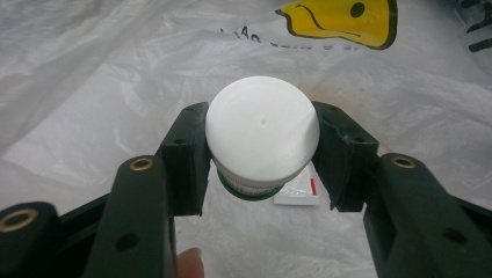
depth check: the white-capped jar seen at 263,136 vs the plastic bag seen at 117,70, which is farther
The plastic bag lies farther out.
